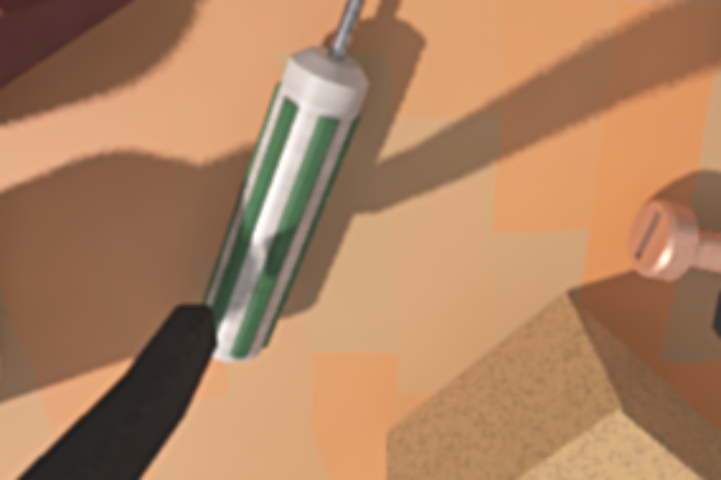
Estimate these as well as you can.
Given the gripper's current pointing direction, how far ahead of the fingertips is the screwdriver? Tell me briefly.
0.6 inches along the approach axis.

Does the extended centerline of the gripper come within 1 inch of the bolt?
no

What forward advance puts the fingertips level with the bolt? Tell me briefly.
Still 0.7 inches.

Am I, at my fingertips, closer than 2 inches to the point at [199, 455]?
no

Please give the horizontal and the vertical move that line up the jaws with the screwdriver. Tell me briefly.
Move 1.3 inches to the left and 1.1 inches up.

